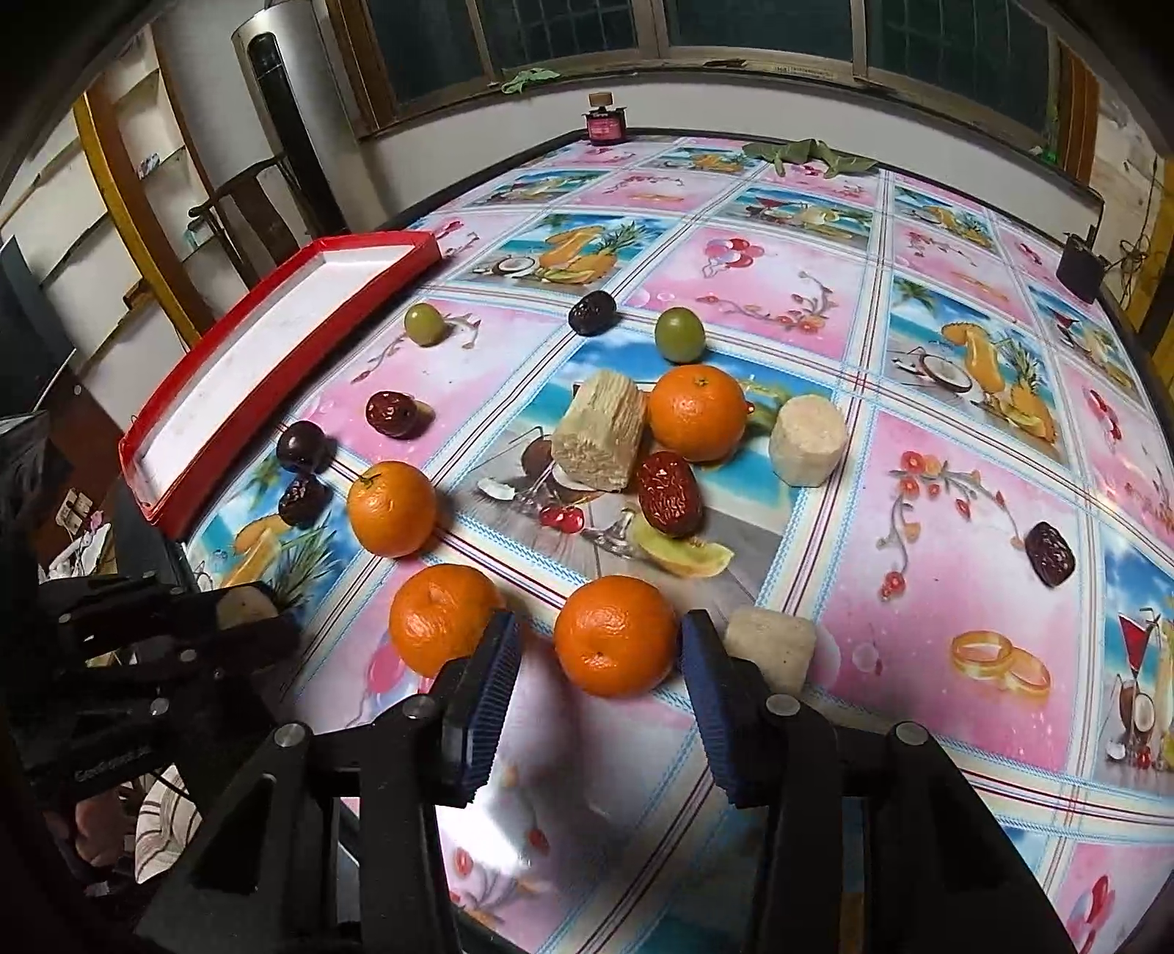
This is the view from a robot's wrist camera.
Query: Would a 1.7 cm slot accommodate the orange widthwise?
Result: no
